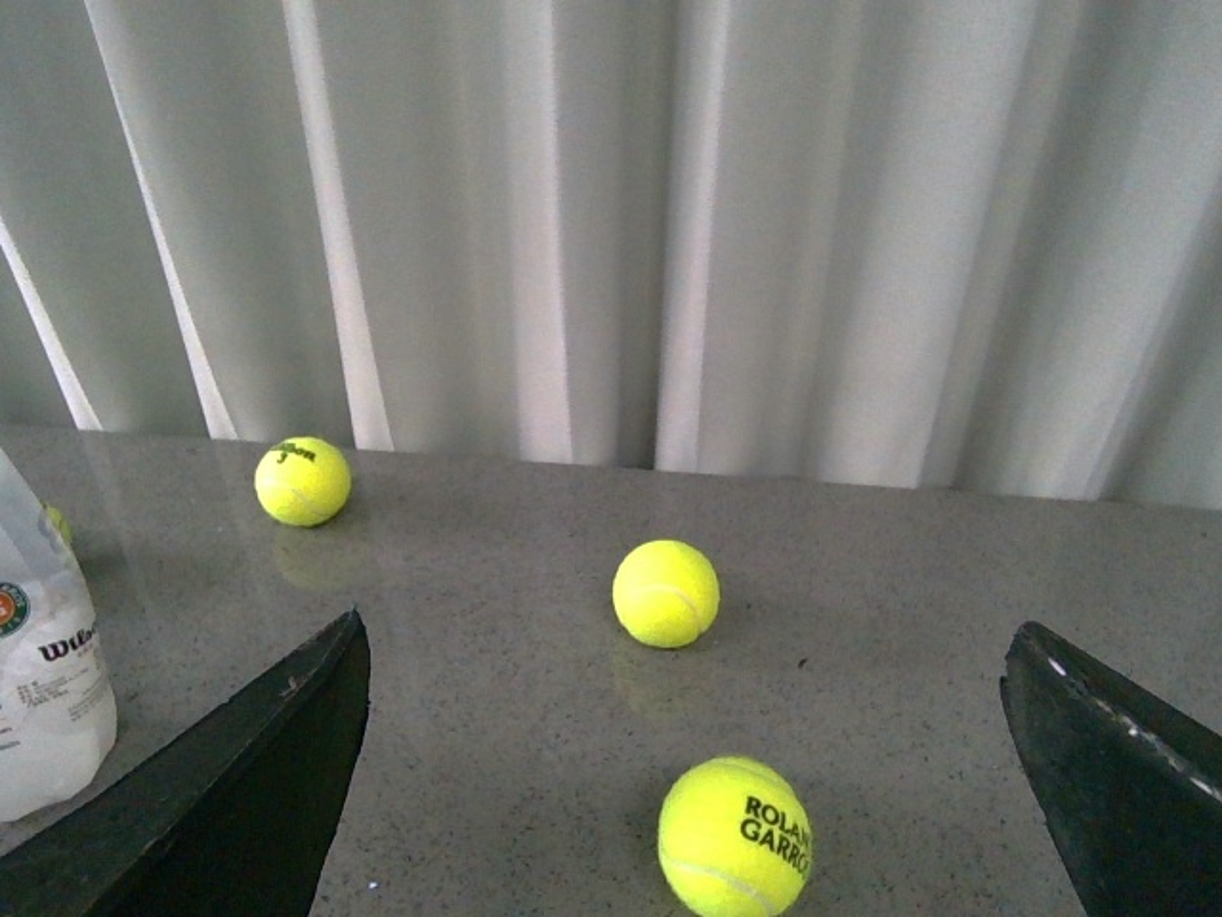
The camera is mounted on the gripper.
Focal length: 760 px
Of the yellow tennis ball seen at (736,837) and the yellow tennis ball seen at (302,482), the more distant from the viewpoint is the yellow tennis ball seen at (302,482).
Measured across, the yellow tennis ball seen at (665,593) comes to 6.5 centimeters.
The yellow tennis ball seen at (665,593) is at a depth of 45.2 centimeters.
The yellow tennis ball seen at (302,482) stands 6.4 centimeters high.
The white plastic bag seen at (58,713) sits 34.8 centimeters from the camera.
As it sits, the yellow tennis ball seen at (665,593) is 6.1 centimeters tall.
